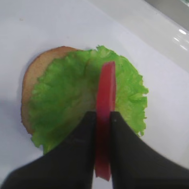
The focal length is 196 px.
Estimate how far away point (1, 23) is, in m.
0.190
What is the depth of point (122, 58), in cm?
18.8
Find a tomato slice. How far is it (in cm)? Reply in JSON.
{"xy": [105, 104], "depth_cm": 11.2}
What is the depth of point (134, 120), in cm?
19.8
